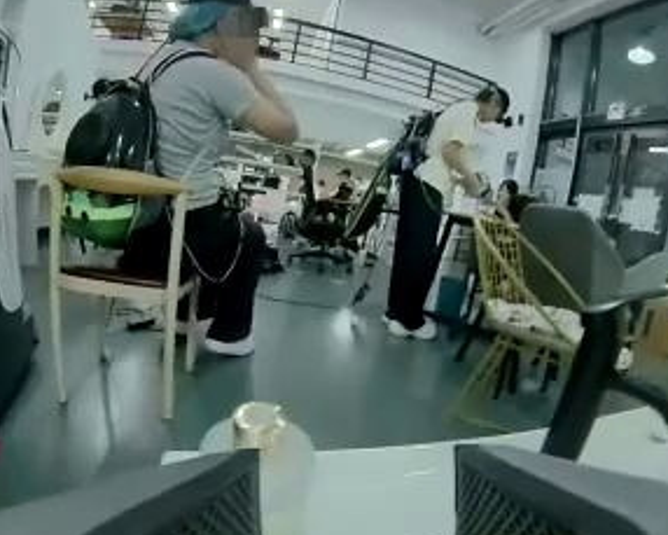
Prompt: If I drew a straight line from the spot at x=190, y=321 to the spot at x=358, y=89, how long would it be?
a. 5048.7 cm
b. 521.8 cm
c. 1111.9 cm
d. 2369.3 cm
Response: b. 521.8 cm

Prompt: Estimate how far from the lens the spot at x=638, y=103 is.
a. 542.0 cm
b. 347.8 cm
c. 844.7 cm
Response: b. 347.8 cm

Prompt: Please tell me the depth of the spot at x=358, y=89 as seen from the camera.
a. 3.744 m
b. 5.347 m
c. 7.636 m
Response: b. 5.347 m

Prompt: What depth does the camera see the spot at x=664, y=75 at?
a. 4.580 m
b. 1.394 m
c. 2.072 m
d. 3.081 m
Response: d. 3.081 m

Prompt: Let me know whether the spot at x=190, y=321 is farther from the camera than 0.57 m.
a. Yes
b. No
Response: a. Yes

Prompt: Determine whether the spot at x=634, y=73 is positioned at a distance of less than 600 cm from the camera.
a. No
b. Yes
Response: b. Yes

